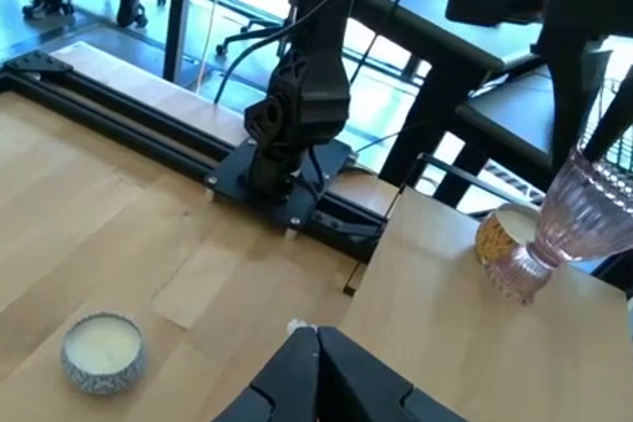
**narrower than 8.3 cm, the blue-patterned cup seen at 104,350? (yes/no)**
Yes

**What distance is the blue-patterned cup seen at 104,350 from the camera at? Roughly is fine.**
37 cm

